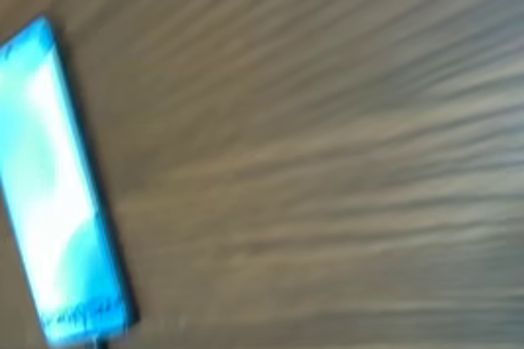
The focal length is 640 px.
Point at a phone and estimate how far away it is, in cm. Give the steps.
Location: (79, 285)
Edge pixels: (8, 41), (92, 339)
Apparent size = √((92 − 8)² + (339 − 41)²) = 310 px
Actual size ≈ 15.9 cm
Depth = focal length × actual size ÷ apparent size = 640 × 15.9 ÷ 310 = 32.8 cm
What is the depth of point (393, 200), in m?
0.226
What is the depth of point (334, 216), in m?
0.241
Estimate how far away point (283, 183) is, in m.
0.252
